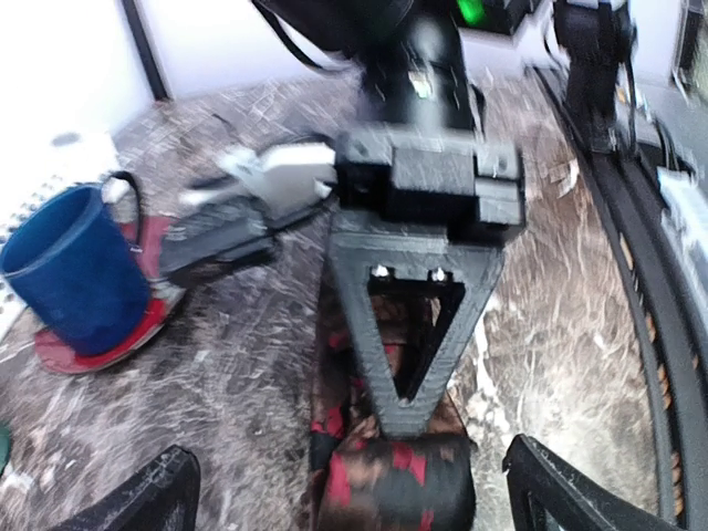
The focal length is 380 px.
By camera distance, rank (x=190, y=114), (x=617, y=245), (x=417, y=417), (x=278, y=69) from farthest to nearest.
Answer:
1. (x=278, y=69)
2. (x=190, y=114)
3. (x=617, y=245)
4. (x=417, y=417)

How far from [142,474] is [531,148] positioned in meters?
0.38

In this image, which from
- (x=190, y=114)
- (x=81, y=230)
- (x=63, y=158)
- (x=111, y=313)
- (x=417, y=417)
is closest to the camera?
(x=417, y=417)

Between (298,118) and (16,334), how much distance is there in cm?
39.5

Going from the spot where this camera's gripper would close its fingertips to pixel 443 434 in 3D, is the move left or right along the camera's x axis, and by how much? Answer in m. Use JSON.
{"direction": "right", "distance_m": 0.034}

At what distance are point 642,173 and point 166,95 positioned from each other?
33.53 inches

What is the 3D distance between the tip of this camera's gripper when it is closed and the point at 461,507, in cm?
4.4

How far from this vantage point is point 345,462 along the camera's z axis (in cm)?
11.5

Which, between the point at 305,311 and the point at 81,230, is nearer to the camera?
the point at 81,230

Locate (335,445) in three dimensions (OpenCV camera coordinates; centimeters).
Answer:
(-0.4, 8.4, 16.5)

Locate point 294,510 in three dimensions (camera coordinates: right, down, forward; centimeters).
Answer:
(-2.2, 11.0, 14.6)

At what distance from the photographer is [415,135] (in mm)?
114

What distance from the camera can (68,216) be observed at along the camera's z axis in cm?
21.8

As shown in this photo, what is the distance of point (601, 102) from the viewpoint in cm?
32.1

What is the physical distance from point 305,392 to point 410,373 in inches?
2.64

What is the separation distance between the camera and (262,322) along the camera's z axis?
22.8 centimetres

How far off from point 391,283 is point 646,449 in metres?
0.16

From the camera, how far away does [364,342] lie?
134 mm

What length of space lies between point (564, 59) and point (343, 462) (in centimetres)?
67.9

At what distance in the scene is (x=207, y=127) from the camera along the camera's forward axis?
1.596ft

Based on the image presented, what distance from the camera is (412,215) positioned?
130 mm

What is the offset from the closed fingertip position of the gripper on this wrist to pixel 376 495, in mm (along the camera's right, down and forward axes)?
(8, 19, 14)

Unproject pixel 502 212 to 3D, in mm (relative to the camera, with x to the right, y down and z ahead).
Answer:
(50, -17, 113)

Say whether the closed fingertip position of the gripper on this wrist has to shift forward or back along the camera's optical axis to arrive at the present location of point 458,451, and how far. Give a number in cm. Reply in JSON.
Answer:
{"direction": "forward", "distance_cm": 2.2}

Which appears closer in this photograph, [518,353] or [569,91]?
[518,353]

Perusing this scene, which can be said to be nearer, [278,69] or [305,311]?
[305,311]

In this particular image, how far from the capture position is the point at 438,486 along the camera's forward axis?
4.15 inches
